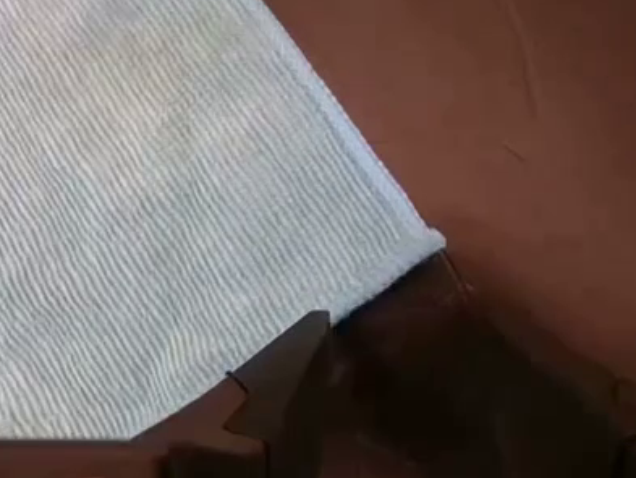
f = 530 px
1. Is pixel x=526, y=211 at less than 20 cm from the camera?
yes
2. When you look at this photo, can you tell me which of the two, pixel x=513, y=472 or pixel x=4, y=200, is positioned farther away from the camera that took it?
pixel x=4, y=200
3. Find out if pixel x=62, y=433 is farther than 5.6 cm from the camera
yes
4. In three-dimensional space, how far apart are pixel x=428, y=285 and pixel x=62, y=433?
~9.3 cm
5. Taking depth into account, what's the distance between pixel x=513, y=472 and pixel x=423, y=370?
~2.9 cm
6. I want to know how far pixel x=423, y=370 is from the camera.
~11.7 cm
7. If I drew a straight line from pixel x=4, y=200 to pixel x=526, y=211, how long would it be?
~13.0 cm
